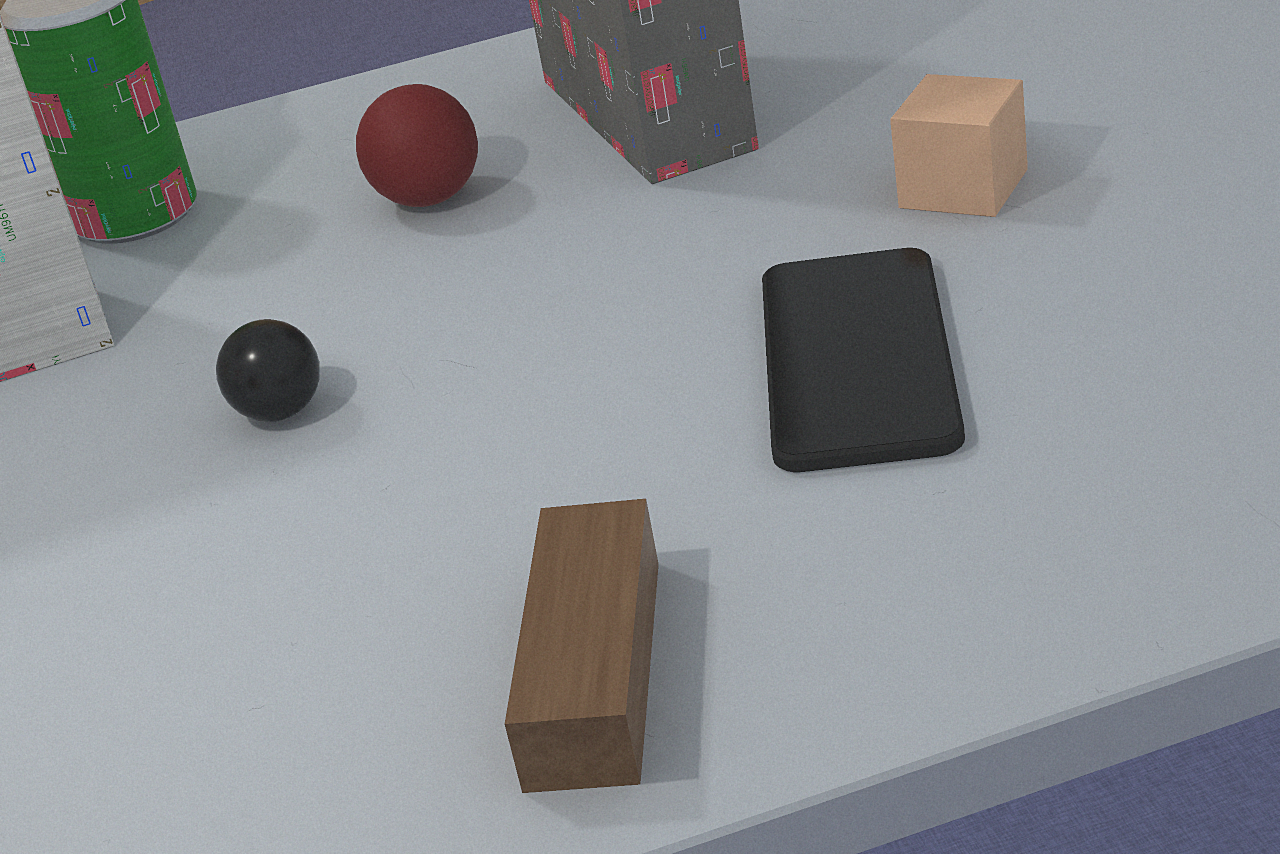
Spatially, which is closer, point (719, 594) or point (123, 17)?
point (719, 594)

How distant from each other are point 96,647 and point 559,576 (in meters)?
0.183

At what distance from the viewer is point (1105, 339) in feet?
2.638

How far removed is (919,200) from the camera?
2.994ft

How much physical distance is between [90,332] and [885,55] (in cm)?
43.3

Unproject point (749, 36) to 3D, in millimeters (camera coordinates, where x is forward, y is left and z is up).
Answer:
(1111, -60, 215)

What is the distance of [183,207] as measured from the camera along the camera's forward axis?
102.4 cm

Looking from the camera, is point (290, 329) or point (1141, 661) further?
point (290, 329)

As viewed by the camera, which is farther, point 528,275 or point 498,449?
point 528,275

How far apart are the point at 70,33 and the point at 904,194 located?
0.399 meters

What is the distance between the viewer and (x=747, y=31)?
111.8cm

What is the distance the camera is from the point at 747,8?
3.756ft

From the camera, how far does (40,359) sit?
0.917 meters

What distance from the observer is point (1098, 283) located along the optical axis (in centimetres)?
84.0

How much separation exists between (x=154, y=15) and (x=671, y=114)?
288.0 centimetres

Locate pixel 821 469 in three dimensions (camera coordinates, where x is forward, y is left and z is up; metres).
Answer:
(0.759, -0.068, -0.016)

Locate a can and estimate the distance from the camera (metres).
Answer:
[102, 115], 0.977 metres

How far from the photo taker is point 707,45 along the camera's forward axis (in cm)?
95.5

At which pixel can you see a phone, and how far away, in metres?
(858,362), 0.803 metres
